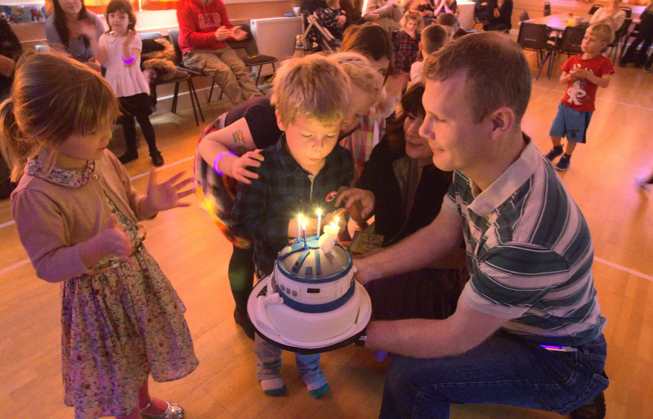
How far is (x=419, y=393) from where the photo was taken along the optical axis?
1428mm

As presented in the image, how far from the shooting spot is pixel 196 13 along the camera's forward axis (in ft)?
16.6

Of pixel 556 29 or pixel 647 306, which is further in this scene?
pixel 556 29

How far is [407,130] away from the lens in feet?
6.39

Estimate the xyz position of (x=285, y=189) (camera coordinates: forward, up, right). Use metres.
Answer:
(1.62, 0.08, -0.16)

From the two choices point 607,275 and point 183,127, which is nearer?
point 607,275

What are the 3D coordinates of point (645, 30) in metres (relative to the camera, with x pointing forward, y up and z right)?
(8.98, 3.80, 6.80)

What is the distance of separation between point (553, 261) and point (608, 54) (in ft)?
35.4

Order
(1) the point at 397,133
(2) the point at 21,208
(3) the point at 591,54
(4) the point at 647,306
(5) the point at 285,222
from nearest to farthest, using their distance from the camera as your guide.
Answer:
(2) the point at 21,208, (5) the point at 285,222, (1) the point at 397,133, (4) the point at 647,306, (3) the point at 591,54

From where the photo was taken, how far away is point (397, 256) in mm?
1751

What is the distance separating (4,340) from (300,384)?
153cm

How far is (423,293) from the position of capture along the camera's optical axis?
69.4 inches

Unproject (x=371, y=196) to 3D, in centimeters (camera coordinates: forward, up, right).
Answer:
(177, 5, 19)

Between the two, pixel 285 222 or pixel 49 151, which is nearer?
pixel 49 151

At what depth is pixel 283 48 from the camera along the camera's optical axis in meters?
7.07

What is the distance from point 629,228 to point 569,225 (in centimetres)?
283

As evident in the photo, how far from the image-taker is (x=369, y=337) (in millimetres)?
1389

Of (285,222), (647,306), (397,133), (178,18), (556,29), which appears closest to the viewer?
(285,222)

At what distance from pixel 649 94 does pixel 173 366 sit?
8.82 meters

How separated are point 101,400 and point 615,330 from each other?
2.62 metres

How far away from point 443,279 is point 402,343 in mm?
512

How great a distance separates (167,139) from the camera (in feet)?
15.9

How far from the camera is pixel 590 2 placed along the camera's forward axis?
11.6 metres
